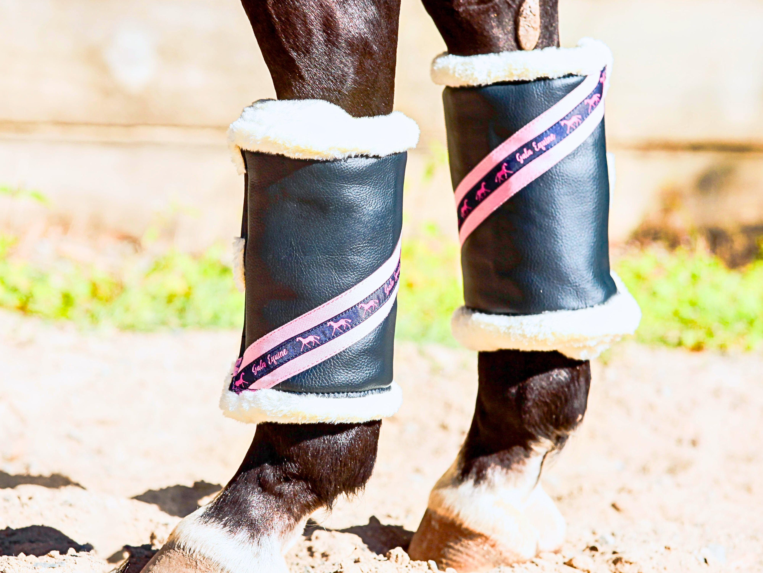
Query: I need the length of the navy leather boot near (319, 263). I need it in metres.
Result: 0.262m
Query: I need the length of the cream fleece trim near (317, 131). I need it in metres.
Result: 0.153m
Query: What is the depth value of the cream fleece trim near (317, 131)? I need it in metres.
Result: 0.921m
